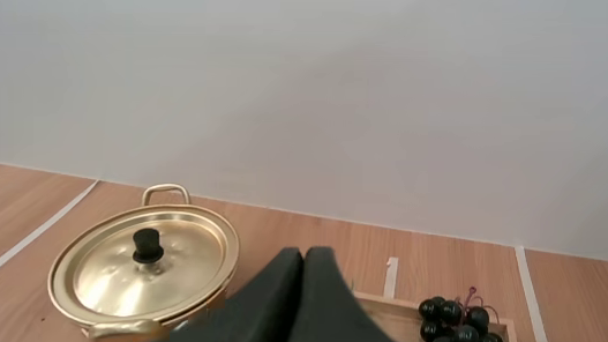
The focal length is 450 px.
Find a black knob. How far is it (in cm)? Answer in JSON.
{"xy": [148, 252], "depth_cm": 42.2}
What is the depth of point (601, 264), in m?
0.578
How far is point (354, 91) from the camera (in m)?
0.535
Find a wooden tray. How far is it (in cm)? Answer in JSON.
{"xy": [396, 316], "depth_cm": 47.1}
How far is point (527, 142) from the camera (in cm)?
52.8
